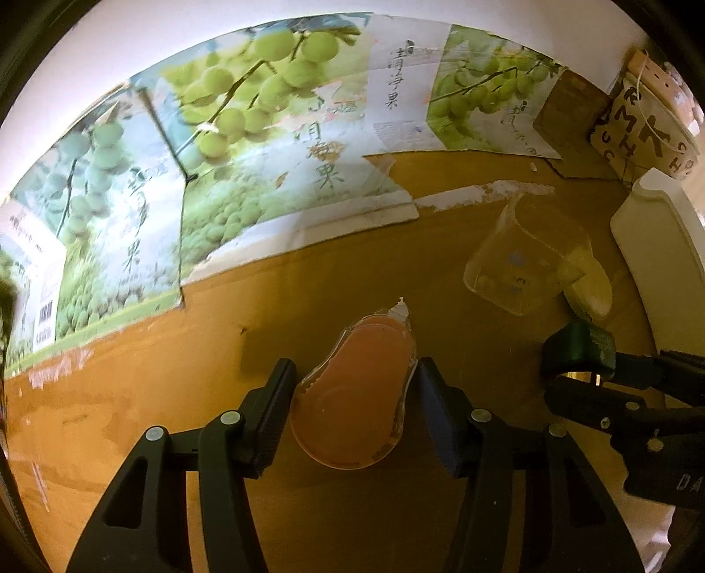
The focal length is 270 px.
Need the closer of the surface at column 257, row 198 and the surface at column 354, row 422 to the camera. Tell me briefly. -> the surface at column 354, row 422
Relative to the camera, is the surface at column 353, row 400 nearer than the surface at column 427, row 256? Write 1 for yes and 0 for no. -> 1
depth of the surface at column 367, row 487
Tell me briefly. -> About 104 millimeters from the camera.
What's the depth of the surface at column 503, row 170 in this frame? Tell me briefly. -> Approximately 189 millimeters.
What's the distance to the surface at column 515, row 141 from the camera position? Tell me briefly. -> Somewhere near 208 millimeters.
